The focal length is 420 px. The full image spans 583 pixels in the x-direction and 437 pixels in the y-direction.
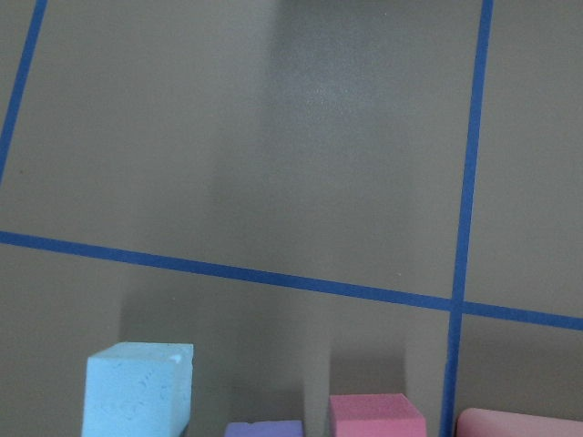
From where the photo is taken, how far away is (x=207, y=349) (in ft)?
1.12

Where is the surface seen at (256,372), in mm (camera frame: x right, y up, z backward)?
(-27, -125, -339)

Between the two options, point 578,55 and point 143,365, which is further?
point 578,55

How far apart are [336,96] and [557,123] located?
0.644ft

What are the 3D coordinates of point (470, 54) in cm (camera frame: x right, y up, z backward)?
(16.2, 14.7, -37.8)

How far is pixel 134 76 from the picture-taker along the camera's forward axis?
0.37 meters

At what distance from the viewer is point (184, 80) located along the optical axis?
37.2 centimetres

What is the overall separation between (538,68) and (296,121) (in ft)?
0.73

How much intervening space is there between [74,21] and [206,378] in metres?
0.33

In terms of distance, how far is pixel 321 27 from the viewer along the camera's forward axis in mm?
380

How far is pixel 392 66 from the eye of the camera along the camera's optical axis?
0.38 metres

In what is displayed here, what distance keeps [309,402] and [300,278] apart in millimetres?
99

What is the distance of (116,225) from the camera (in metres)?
0.35

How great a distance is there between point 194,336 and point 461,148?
0.906 feet

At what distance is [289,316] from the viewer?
34.6cm

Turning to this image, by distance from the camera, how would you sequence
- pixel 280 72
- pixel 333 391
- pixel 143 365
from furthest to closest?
1. pixel 280 72
2. pixel 333 391
3. pixel 143 365

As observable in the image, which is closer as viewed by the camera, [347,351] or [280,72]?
[347,351]

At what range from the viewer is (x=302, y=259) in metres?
0.35

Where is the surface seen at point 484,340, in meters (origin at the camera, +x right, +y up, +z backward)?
(0.159, -0.100, -0.345)

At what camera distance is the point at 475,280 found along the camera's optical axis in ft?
1.15

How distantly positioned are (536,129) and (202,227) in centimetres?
30.3

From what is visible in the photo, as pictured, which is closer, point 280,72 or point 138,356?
point 138,356

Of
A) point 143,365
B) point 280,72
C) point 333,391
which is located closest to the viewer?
point 143,365
